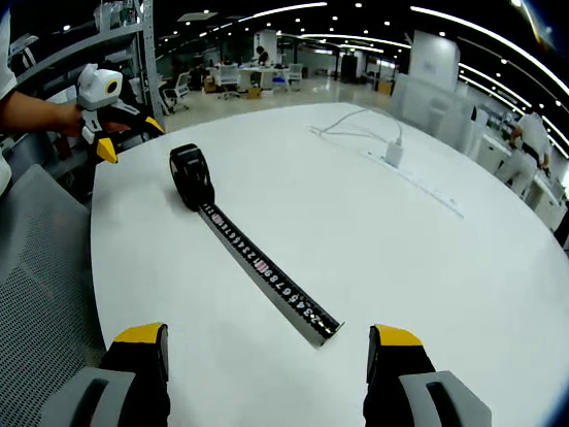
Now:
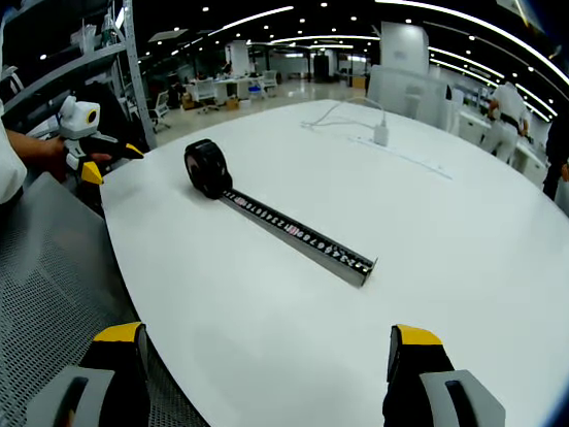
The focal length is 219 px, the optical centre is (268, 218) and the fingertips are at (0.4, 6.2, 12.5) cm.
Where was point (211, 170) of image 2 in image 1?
[191, 181]
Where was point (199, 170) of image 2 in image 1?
[181, 178]
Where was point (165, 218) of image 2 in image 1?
[145, 222]
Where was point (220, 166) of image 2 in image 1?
[200, 178]
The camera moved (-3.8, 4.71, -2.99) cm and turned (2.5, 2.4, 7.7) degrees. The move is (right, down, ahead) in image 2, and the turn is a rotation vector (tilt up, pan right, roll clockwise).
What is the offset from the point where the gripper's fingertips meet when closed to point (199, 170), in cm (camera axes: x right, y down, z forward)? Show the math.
In image 1: (181, 178)
Lens distortion: too large to triangulate
Estimated depth: about 32.3 cm
Right of the camera: about -10.8 cm
Down from the camera: about -7.4 cm
From the fingertips = (right, down, depth) - fingertips = (-10.8, -7.4, 32.3) - (0.4, 6.2, 12.5) = (-11.2, -13.6, 19.8) cm
Would closing now pinch that exact spot? no
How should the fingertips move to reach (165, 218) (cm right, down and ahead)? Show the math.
In image 1: (145, 222)
Lens distortion: too large to triangulate
Estimated depth: about 29.8 cm
Right of the camera: about -15.3 cm
Down from the camera: about 0.0 cm
From the fingertips = (right, down, depth) - fingertips = (-15.3, 0.0, 29.8) - (0.4, 6.2, 12.5) = (-15.7, -6.2, 17.3) cm
Would closing now pinch that exact spot? no
